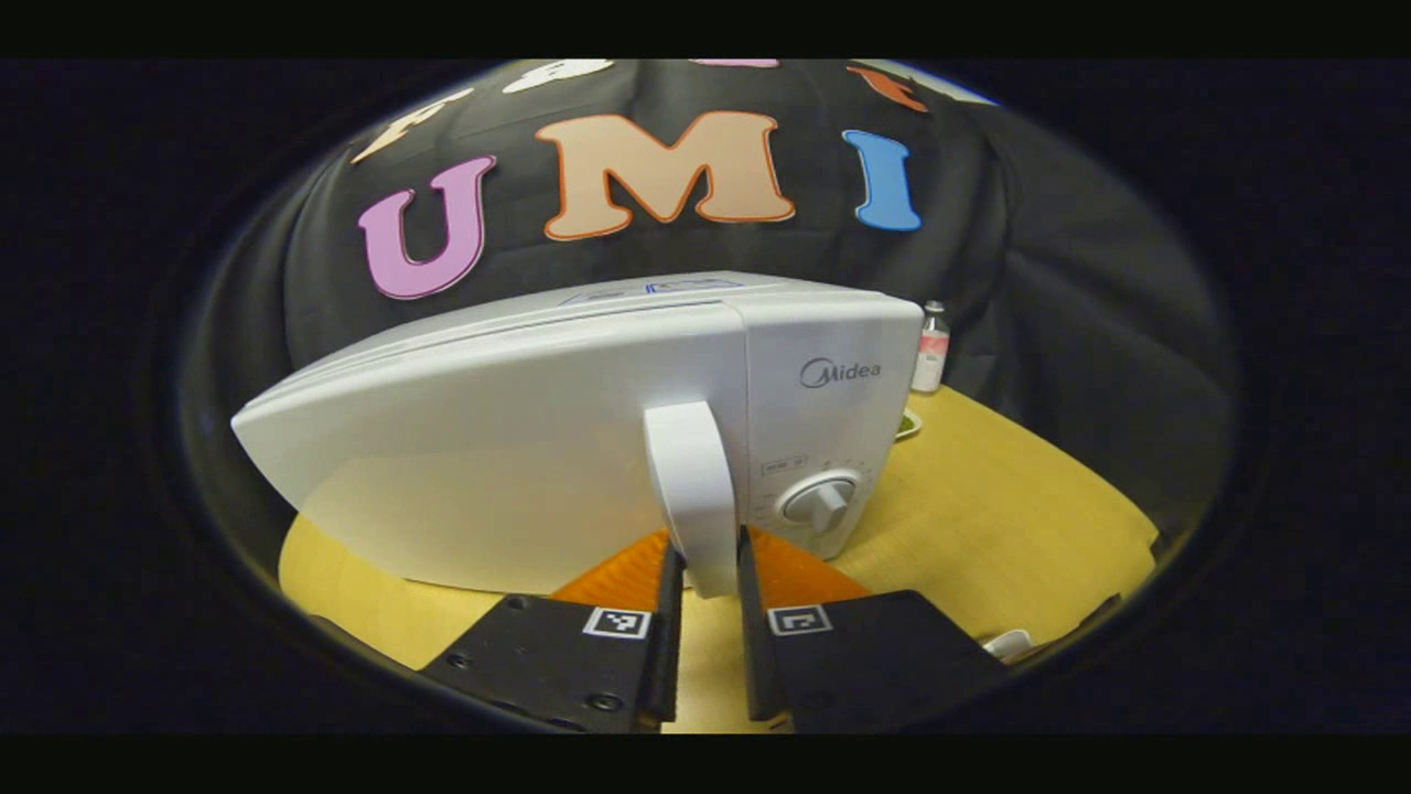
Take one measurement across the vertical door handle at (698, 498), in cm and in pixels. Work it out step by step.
Actual size ≈ 2.1 cm
Opposite edges: (663, 508), (733, 490)
Size in the image = √((733 - 663)² + (508 - 490)²) = 72 px
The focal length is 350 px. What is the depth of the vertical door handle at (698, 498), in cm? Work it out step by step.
Distance = focal length × actual size / size in the image = 350 × 2.1 / 72 = 10.2 cm
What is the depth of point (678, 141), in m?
0.351
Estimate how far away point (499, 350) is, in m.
0.094
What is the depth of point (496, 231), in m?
0.368
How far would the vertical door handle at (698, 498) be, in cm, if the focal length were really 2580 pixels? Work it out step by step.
Distance = focal length × actual size / size in the image = 2580 × 2.1 / 72 = 75.2 cm
